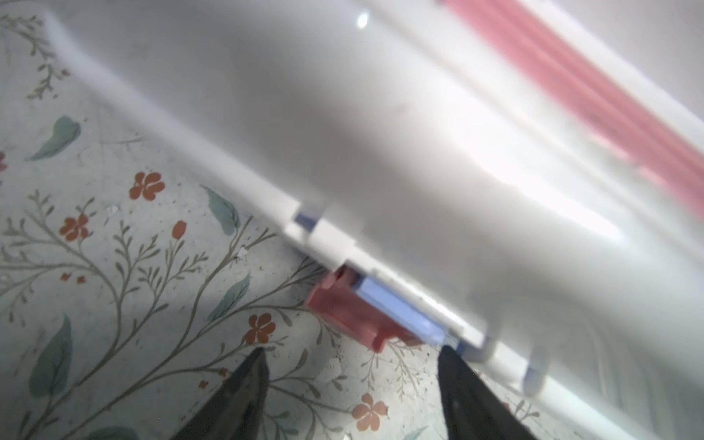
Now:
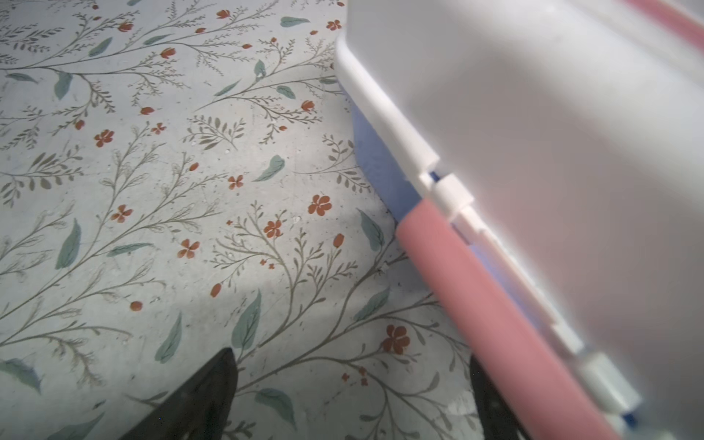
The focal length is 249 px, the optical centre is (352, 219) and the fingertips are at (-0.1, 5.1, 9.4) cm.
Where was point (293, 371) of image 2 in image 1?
[134, 398]
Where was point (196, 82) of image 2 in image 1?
out of view
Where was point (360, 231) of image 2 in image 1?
[208, 213]
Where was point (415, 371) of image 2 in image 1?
[282, 355]
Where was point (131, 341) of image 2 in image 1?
out of view
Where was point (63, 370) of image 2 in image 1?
out of view
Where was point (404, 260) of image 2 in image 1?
[266, 240]
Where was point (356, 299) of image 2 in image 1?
[209, 296]
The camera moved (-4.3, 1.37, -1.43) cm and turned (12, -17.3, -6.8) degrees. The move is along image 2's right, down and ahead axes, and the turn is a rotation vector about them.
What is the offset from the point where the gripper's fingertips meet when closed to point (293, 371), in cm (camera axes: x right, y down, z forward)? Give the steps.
In image 1: (134, 398)
Lens distortion: small
Without the rotation = (134, 398) rotated by (-12, 17.3, 6.8) degrees = (200, 416)
Disparity in x = 200 - 293 = -93 px
Pixels from centre = 200 - 352 = -152 px
Depth = (focal length * move right - pixels from centre * move ahead) / disparity = (249 * (-4.3) - (-152) * (-1.43)) / (-93) = (-1070.7 - 217.36) / (-93) = -1288.06 / (-93) = 13.9 cm
Right of the camera: about -3.3 cm
Down from the camera: about 8.0 cm
Offset = (right, down, depth) - fingertips = (-3.3, 8.0, 13.9) - (-0.1, 5.1, 9.4) = (-3.2, 2.9, 4.5) cm
Would closing now pinch that exact spot? no
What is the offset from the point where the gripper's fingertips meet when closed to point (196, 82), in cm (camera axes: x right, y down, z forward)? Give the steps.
In image 1: out of view, so can't triangulate
Estimated depth: about 23.4 cm
Right of the camera: about -14.8 cm
Down from the camera: about -12.1 cm
Offset = (right, down, depth) - fingertips = (-14.8, -12.1, 23.4) - (-0.1, 5.1, 9.4) = (-14.7, -17.2, 14.0) cm
Would closing now pinch that exact spot? no
